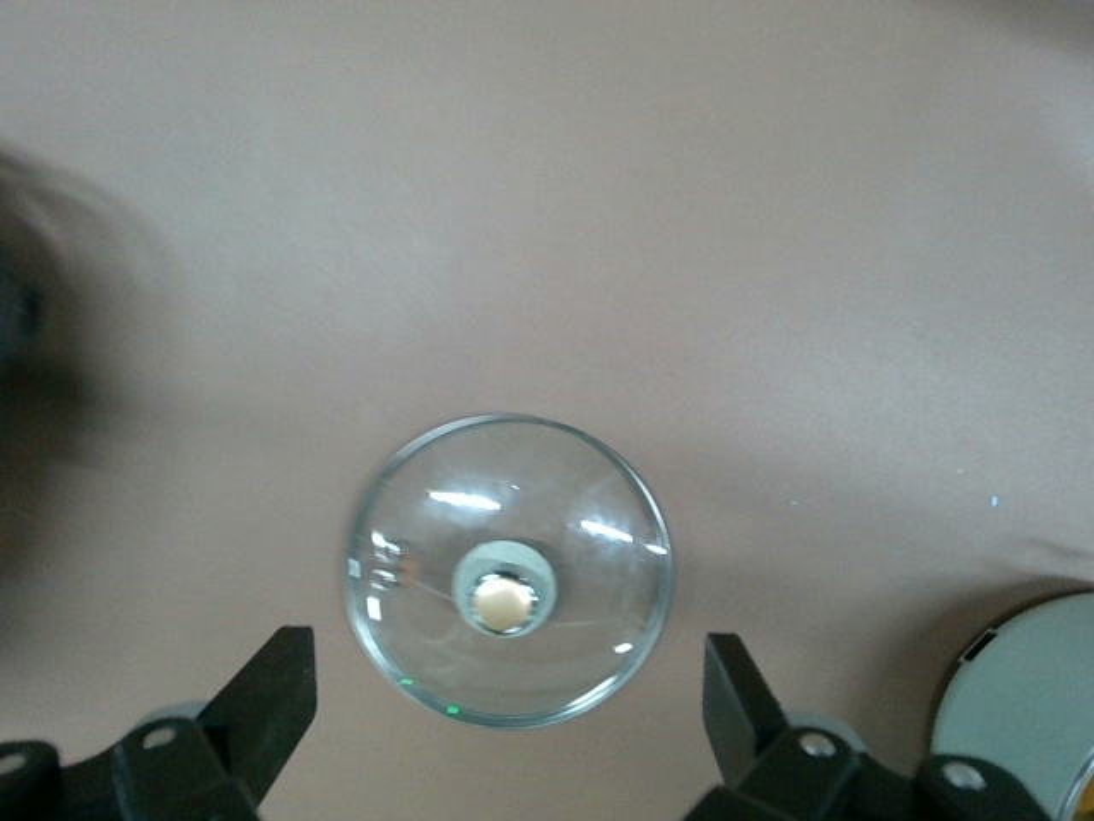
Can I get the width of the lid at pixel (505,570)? Approx. 24.3 cm
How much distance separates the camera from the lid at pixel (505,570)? Approx. 45.5 cm
